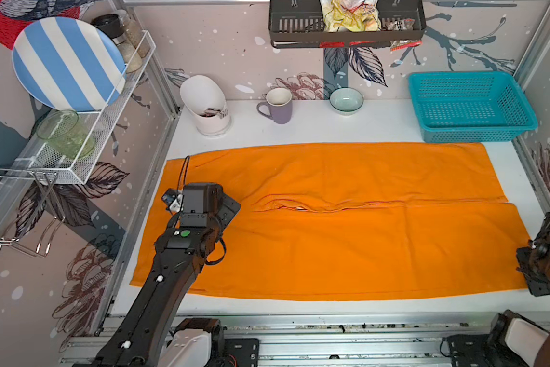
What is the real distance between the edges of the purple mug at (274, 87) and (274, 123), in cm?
12.0
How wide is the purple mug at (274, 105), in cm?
11.9
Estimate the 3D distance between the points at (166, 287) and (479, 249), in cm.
74.8
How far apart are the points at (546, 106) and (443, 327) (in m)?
0.715
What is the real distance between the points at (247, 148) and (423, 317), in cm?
75.2
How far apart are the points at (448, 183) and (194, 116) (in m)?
0.794
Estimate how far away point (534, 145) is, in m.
1.134
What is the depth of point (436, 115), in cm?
120.9
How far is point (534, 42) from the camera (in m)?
1.065
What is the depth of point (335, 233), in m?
0.934
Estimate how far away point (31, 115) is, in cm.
70.4
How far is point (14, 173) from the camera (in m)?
0.620
